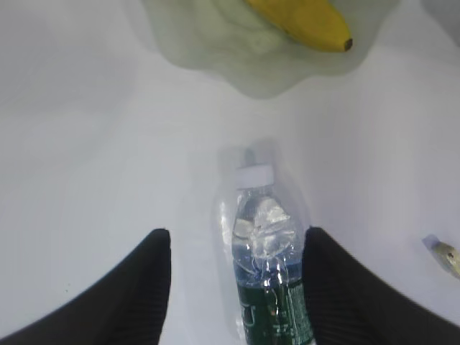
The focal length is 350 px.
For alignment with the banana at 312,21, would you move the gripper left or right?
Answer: Right
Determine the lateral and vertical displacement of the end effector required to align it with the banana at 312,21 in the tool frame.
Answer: 2.3 in to the right and 2.9 in up
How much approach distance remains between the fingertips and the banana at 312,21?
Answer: 7.4 in
